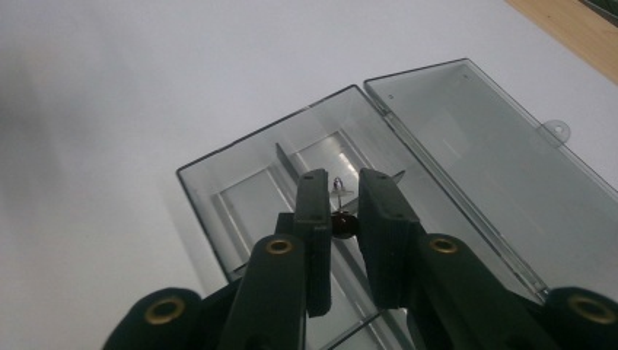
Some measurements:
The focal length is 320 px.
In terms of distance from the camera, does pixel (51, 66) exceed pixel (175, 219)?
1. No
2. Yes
2.
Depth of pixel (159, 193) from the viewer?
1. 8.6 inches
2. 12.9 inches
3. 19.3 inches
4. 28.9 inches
1.
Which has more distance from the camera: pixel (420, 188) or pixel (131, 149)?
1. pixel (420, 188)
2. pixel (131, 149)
2.
